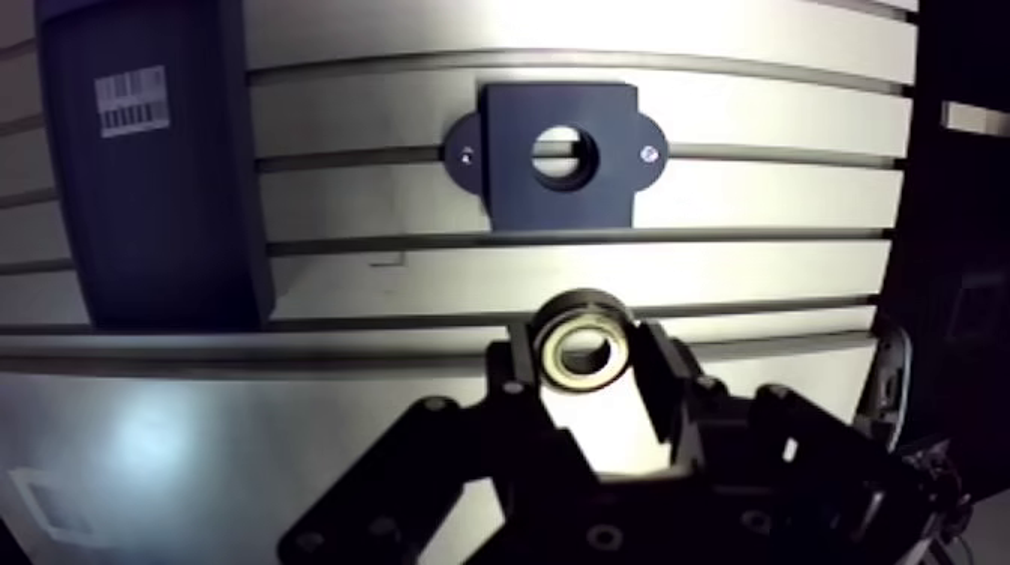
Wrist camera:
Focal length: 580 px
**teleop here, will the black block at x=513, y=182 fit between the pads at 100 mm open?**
Yes

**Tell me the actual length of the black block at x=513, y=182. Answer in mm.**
120 mm end to end.

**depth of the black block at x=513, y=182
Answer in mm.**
About 283 mm from the camera.

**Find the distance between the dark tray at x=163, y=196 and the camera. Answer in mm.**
Estimated at 297 mm.

